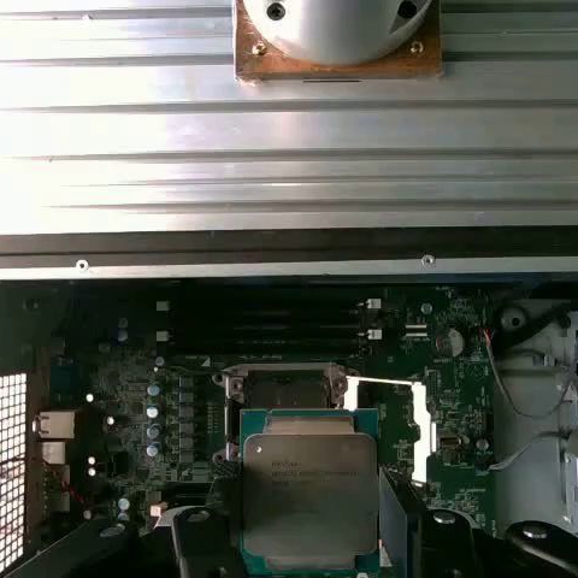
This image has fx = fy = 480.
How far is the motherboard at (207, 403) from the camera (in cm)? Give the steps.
Real span ≈ 30.5 cm
Endpoints: (50, 400), (492, 409)
Apparent span = sqrt((492 - 50)^2 + (409 - 400)^2) = 442 px
Depth = focal length * real span / apparent span = 480 * 30.5 / 442 = 33.1 cm
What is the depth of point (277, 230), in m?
0.188
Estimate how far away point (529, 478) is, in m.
0.339
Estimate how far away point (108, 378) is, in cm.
33.4
